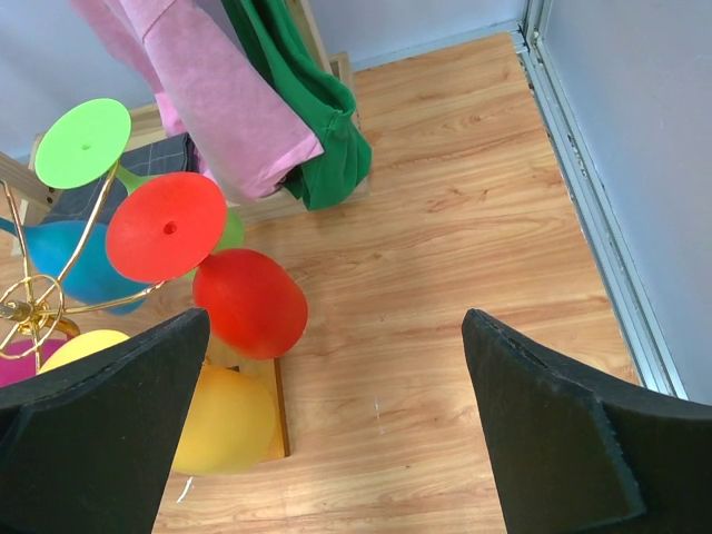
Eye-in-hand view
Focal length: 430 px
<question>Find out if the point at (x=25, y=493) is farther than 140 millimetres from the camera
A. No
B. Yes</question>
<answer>A</answer>
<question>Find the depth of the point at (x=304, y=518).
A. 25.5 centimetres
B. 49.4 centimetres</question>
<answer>B</answer>
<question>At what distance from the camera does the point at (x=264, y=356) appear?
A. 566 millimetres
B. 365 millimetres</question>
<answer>B</answer>
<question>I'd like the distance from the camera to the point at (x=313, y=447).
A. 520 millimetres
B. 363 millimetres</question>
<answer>A</answer>
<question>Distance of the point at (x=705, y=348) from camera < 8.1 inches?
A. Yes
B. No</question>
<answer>B</answer>
